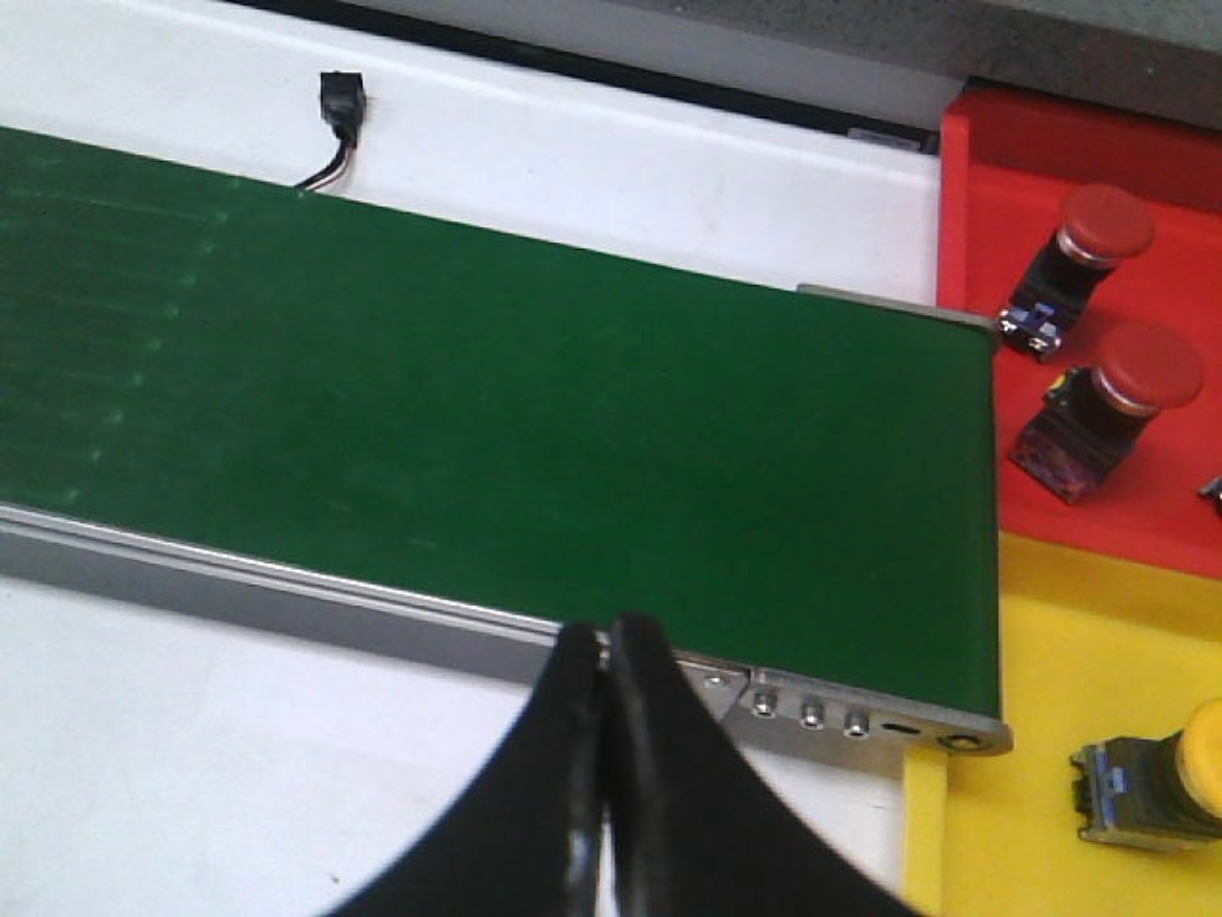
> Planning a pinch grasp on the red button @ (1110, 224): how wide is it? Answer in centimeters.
Around 3.4 centimeters across.
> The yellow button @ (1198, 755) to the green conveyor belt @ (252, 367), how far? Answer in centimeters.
It's about 31.7 centimeters.
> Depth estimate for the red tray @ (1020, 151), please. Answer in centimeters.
It's roughly 48.8 centimeters from the lens.
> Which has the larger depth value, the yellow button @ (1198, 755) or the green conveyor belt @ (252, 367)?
The green conveyor belt is more distant.
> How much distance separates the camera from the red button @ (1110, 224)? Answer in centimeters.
Estimated at 37.9 centimeters.
